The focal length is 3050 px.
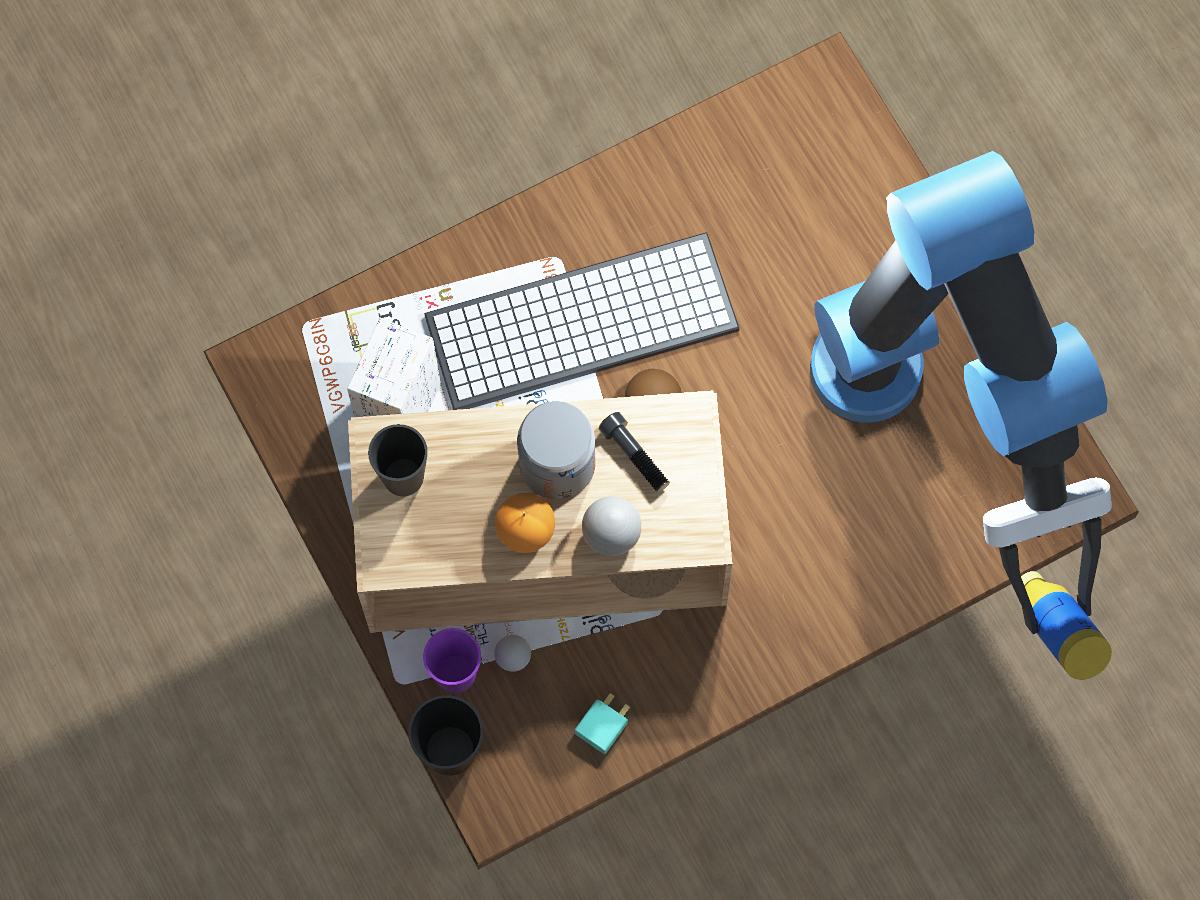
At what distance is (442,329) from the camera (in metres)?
3.662

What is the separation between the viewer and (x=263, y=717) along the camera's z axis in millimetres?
4483

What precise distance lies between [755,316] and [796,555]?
0.303 metres

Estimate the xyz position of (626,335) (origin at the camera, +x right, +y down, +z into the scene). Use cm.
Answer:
(3.2, -13.8, 365.8)

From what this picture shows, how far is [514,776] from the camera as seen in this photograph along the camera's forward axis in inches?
138.31

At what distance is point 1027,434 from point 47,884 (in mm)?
1947

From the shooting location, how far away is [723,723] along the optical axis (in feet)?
11.583

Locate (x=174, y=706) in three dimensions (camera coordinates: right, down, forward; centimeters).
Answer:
(-62.7, 37.8, 448.9)

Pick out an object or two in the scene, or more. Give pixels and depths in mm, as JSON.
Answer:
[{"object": "plug", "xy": [602, 724], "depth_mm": 3508}, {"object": "ball", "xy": [611, 526], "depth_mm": 3345}]

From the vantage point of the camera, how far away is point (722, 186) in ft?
12.255

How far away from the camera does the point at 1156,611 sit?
4.523 m

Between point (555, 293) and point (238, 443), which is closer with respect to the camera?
point (555, 293)

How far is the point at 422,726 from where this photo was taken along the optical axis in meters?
3.476

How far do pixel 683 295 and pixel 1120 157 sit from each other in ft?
4.313

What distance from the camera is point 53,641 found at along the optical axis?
4.520m

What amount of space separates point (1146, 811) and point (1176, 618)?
0.971 feet

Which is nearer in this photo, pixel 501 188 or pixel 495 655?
pixel 495 655

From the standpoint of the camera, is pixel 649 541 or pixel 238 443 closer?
pixel 649 541
